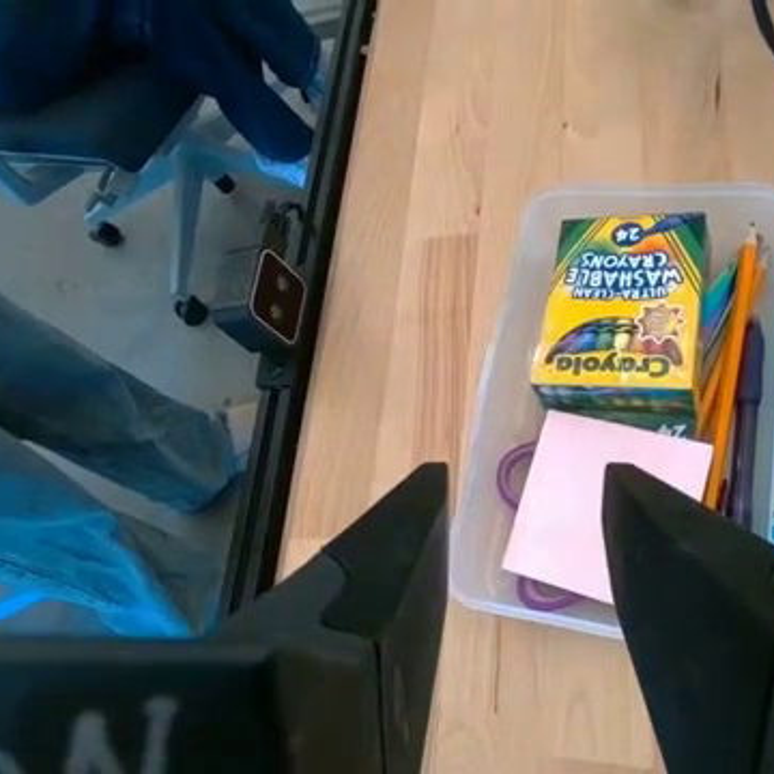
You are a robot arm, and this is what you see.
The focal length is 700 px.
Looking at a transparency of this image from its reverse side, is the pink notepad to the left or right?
left
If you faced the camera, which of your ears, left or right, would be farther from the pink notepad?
right
